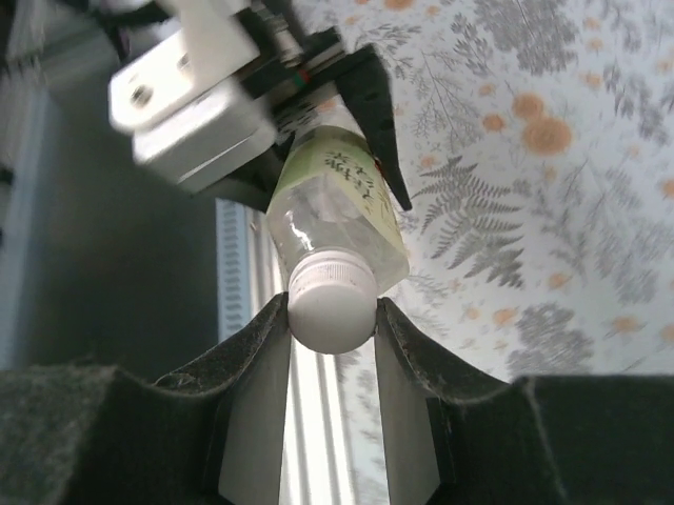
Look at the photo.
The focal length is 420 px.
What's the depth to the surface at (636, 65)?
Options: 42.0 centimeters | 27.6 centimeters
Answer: 42.0 centimeters
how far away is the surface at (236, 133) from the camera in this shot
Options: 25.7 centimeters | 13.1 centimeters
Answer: 13.1 centimeters
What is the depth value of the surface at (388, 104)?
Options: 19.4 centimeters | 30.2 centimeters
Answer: 19.4 centimeters
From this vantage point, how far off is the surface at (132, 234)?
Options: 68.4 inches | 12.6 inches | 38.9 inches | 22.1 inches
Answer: 22.1 inches
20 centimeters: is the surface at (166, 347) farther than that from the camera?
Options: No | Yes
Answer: Yes
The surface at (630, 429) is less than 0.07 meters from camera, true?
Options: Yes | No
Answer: Yes
